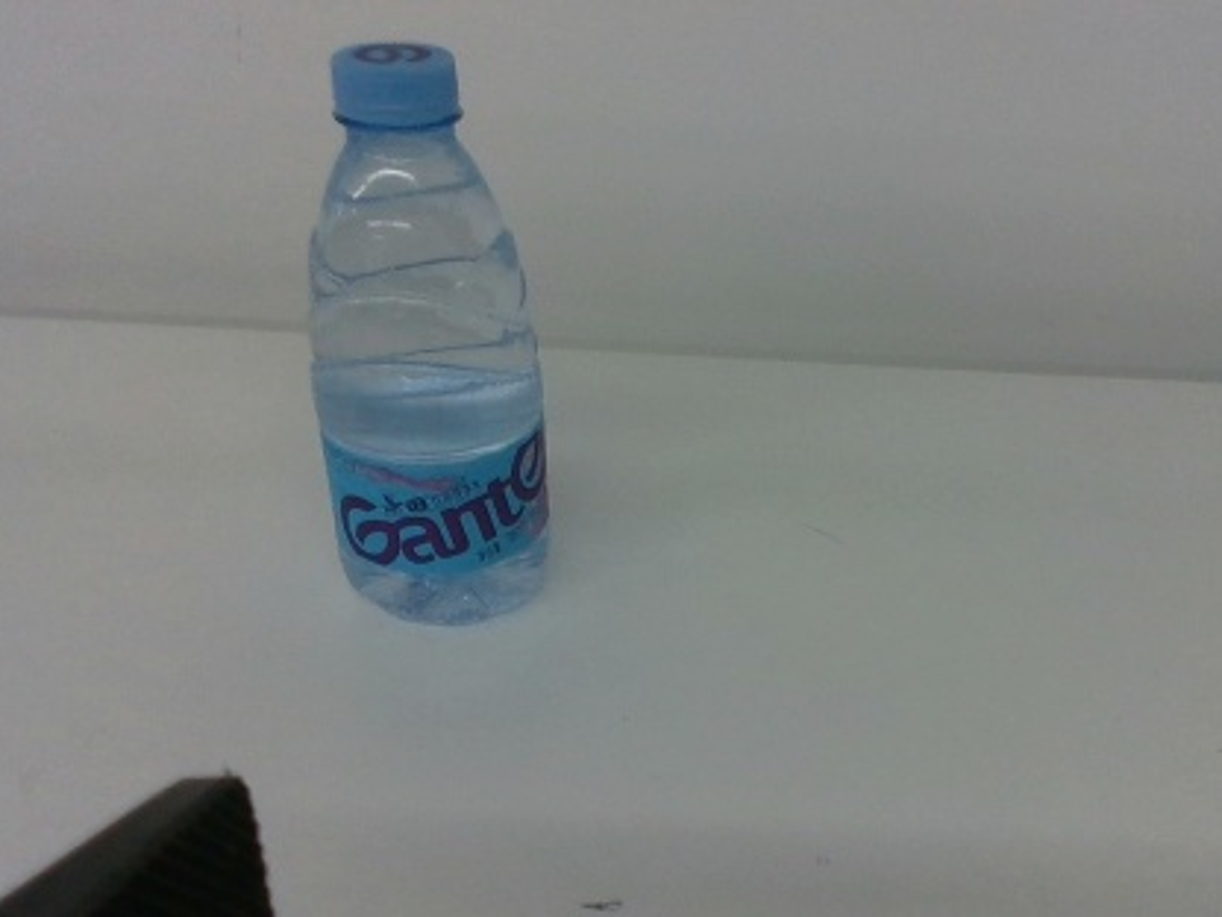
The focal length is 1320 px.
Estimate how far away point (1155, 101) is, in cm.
58.6
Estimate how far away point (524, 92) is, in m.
0.586
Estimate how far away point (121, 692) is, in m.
0.380
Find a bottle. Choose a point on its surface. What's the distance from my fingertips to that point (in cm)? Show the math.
Where the fingertips would meet: pixel (792, 893), depth ≈ 11.9 cm
Bottle: pixel (427, 371), depth ≈ 36.8 cm
Forward = object depth − fingertip depth = 36.8 − 11.9 = 24.9 cm
Right of the fingertips ≈ -8.6 cm
Down from the fingertips ≈ -7.7 cm
Total distance = √(forward² + right² + down²) = √(24.9² + (-8.6)² + (-7.7)²) = 27.4 cm
